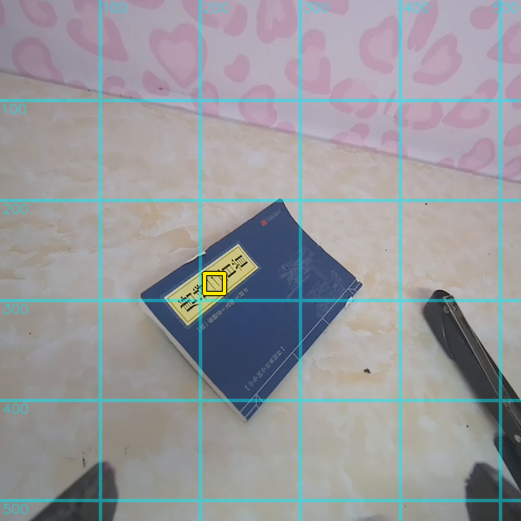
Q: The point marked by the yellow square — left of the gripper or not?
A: yes
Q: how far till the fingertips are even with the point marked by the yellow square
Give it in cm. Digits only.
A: 22.9
